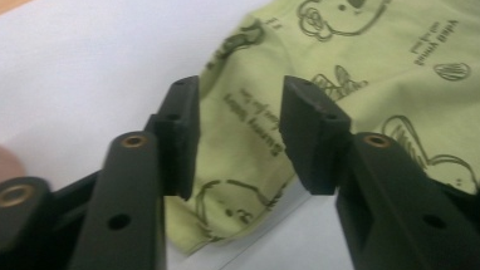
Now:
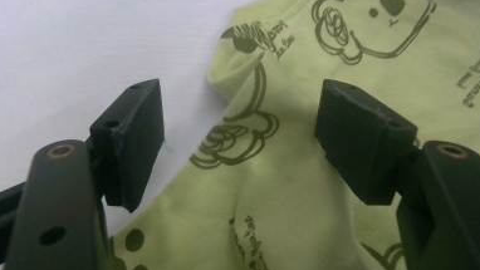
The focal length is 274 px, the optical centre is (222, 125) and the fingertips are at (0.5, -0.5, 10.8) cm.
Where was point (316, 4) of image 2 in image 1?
[299, 6]
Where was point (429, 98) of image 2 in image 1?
[385, 60]
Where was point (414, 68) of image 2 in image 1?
[373, 41]
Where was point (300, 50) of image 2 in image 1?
[287, 34]
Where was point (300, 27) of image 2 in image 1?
[288, 21]
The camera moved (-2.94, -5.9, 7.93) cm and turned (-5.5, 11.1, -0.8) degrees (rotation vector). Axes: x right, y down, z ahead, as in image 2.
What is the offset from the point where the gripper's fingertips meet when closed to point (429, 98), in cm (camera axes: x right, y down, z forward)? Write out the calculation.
In image 1: (385, 60)
Lens distortion: small
With the camera's turn undone = (385, 60) rotated by (5.5, -11.1, 0.8) degrees = (324, 40)
Parallax in x = 324 - 429 = -105 px
Pixels from centre = 324 - 222 = 102 px
Depth = (focal length * move right - pixels from centre * move ahead) / parallax = (274 * (-2.94) - 102 * 7.93) / (-105) = (-805.56 - 808.86) / (-105) = -1614.42 / (-105) = 15.4 cm
Right of the camera ~ 11.8 cm
Down from the camera ~ -1.5 cm
From the fingertips = (right, down, depth) - fingertips = (11.8, -1.5, 15.4) - (0.5, -0.5, 10.8) = (11.3, -1.0, 4.6) cm
Would the fingertips close on that exact spot? no
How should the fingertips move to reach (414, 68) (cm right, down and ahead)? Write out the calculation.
In image 1: (373, 41)
Lens distortion: small
With the camera's turn undone = (373, 41) rotated by (5.5, -11.1, 0.8) degrees = (315, 21)
Parallax in x = 315 - 414 = -99 px
Pixels from centre = 315 - 222 = 93 px
Depth = (focal length * move right - pixels from centre * move ahead) / parallax = (274 * (-2.94) - 93 * 7.93) / (-99) = (-805.56 - 737.49) / (-99) = -1543.05 / (-99) = 15.6 cm
Right of the camera ~ 11.1 cm
Down from the camera ~ -3.3 cm
From the fingertips = (right, down, depth) - fingertips = (11.1, -3.3, 15.6) - (0.5, -0.5, 10.8) = (10.6, -2.8, 4.8) cm
Would the fingertips close on that exact spot? no
